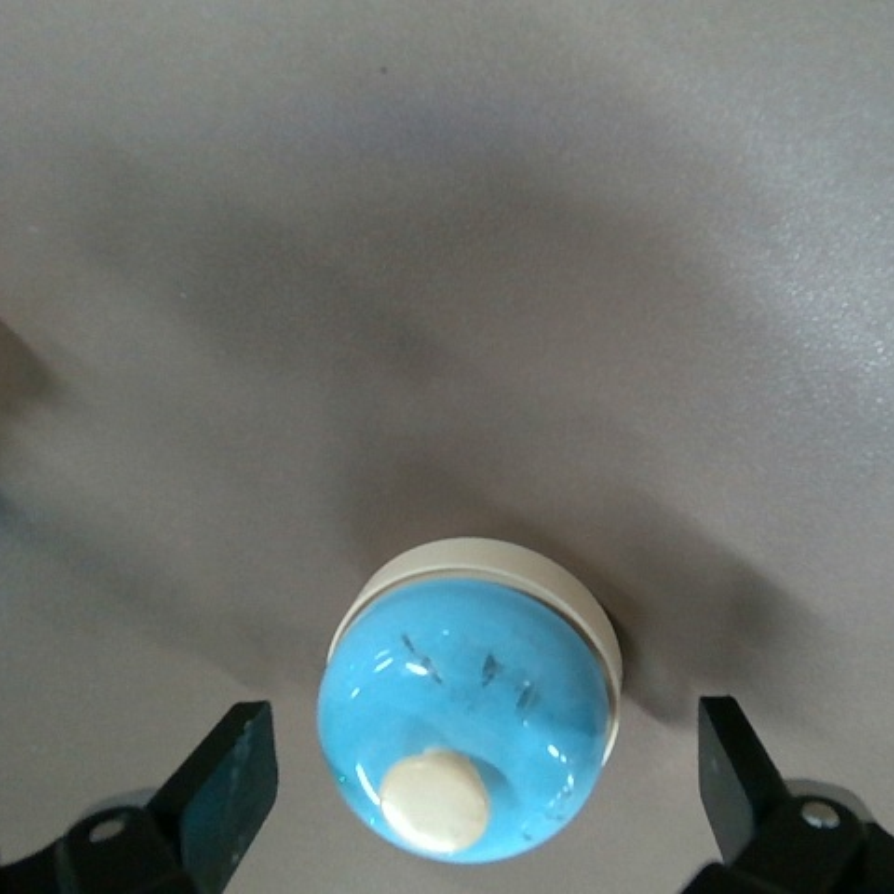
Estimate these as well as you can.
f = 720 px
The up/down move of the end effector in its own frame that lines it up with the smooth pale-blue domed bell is 2.1cm up.
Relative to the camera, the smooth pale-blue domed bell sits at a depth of 12.4cm.
